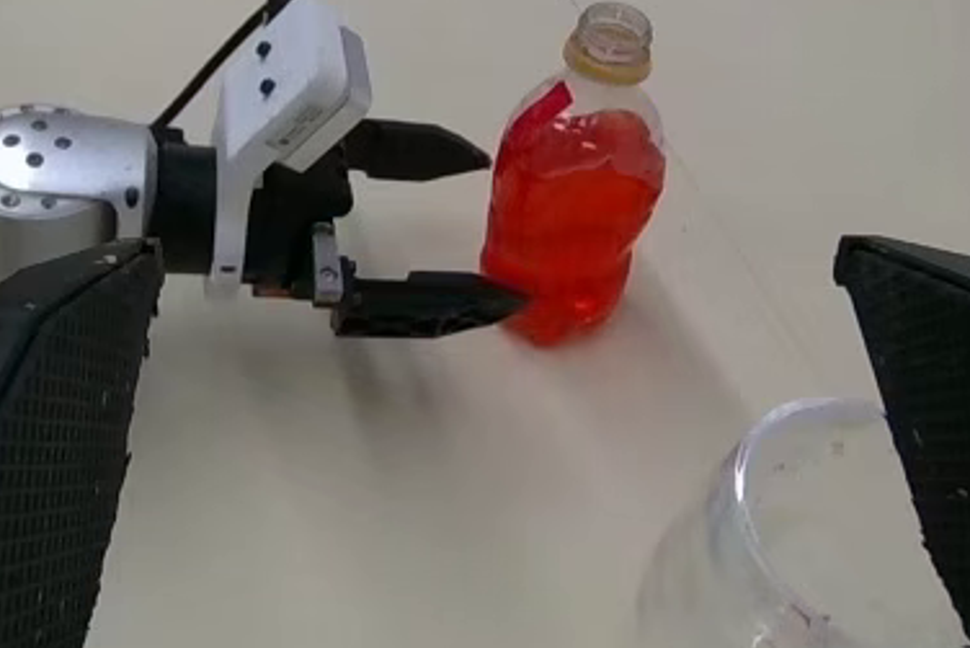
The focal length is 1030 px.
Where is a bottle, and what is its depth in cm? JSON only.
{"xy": [579, 197], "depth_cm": 38.5}
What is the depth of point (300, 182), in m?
0.347
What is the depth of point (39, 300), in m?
0.079
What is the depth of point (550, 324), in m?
0.434
